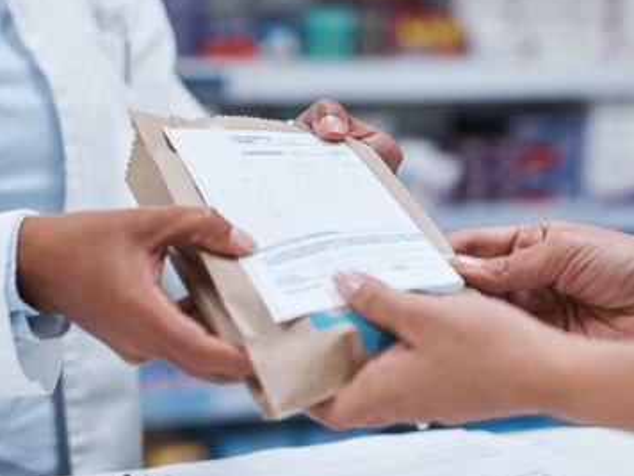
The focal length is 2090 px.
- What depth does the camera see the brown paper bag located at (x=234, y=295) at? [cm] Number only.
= 102.5
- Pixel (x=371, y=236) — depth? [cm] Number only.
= 108.1
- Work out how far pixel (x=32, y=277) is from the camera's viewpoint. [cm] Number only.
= 108.3
